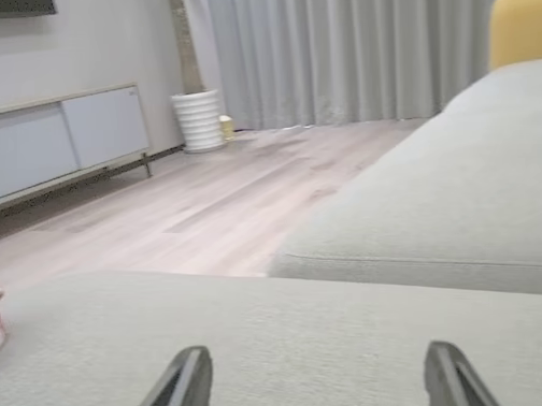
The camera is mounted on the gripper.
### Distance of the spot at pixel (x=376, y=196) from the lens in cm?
75.2

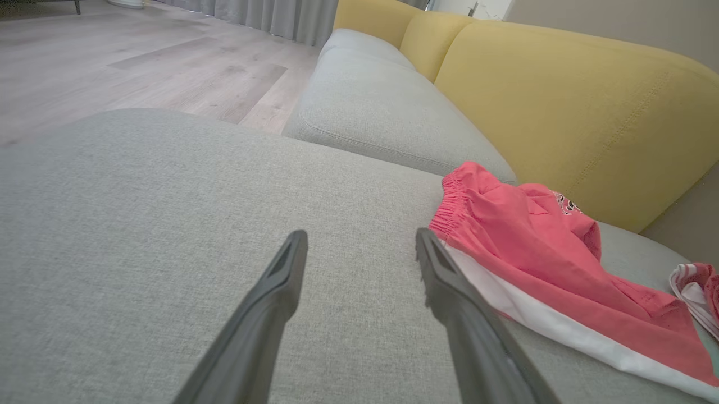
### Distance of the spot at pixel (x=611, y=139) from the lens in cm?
52.5

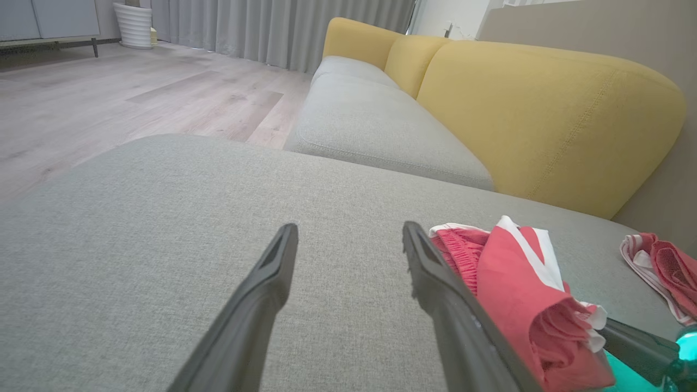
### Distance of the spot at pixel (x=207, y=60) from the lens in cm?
272.9

